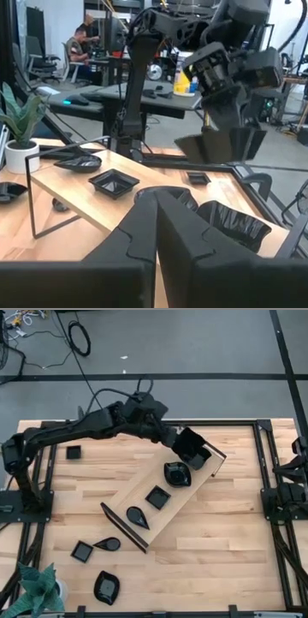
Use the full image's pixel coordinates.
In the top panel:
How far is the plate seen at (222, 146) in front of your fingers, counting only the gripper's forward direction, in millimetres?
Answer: Something like 264 millimetres.
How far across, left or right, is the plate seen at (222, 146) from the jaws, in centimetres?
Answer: Should be 12 centimetres right.
